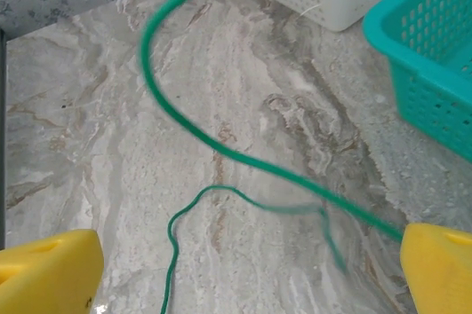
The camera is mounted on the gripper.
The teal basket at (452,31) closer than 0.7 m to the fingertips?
Yes.
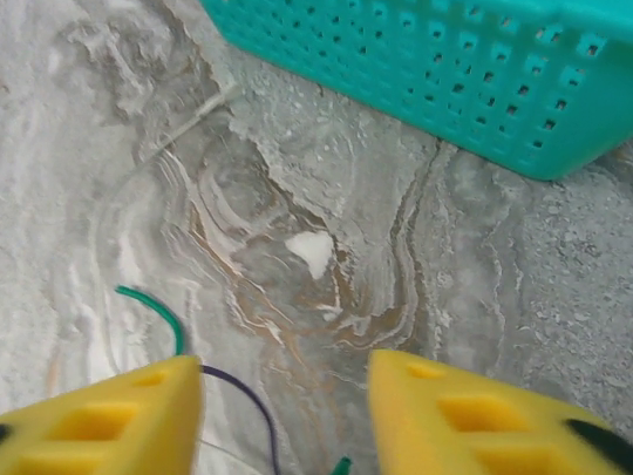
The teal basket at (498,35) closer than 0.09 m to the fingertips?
No.
